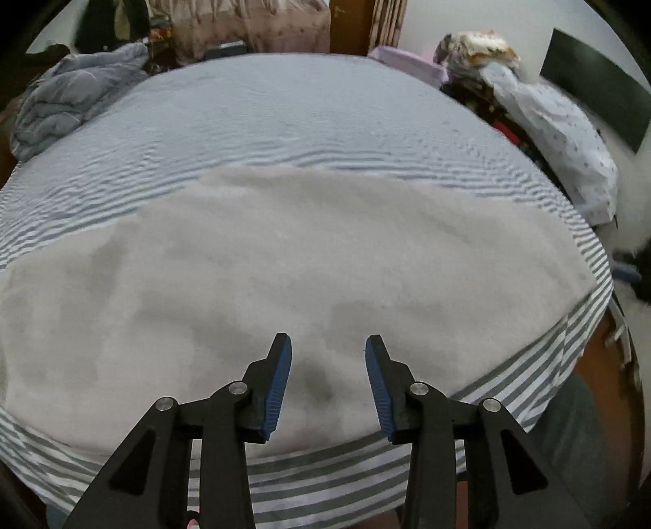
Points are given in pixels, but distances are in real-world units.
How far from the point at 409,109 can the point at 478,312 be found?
1.850 ft

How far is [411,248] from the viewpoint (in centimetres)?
21.8

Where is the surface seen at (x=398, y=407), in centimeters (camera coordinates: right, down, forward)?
(2.4, 4.4, 7.2)

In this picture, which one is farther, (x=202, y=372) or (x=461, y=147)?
(x=461, y=147)

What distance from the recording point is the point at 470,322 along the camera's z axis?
18.7 centimetres

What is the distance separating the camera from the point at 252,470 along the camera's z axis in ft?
0.381

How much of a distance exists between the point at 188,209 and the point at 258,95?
0.418 m

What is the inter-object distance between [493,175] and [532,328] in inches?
12.97

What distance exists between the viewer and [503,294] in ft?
0.676

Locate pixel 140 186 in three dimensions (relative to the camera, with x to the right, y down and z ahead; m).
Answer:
(-0.234, -0.113, 0.236)

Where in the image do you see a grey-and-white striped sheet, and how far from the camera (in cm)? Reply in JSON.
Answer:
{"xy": [285, 122], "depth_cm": 35.2}

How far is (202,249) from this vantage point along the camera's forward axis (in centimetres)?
19.4

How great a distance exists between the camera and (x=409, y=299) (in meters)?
0.193

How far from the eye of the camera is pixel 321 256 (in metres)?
0.207

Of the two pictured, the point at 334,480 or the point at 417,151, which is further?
the point at 417,151

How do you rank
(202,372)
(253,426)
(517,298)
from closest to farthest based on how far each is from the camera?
(253,426)
(202,372)
(517,298)

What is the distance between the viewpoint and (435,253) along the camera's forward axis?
0.217 m

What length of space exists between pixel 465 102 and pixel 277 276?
233.2 centimetres
